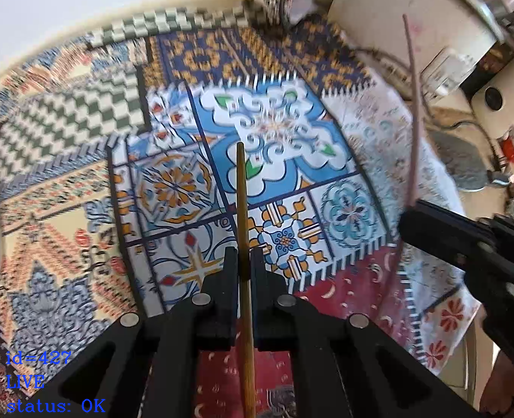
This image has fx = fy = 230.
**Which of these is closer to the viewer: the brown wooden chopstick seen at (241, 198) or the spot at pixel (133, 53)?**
the brown wooden chopstick seen at (241, 198)

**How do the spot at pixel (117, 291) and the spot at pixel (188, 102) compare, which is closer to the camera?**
the spot at pixel (117, 291)

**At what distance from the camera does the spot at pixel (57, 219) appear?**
14.0 cm

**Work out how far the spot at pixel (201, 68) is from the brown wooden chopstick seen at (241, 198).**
17.3 cm

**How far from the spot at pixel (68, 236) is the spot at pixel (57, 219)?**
2.1 cm

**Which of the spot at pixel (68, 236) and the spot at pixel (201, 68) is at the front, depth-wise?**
the spot at pixel (68, 236)

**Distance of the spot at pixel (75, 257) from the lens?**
13.7 cm

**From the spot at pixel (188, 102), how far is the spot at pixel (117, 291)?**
17.2 cm

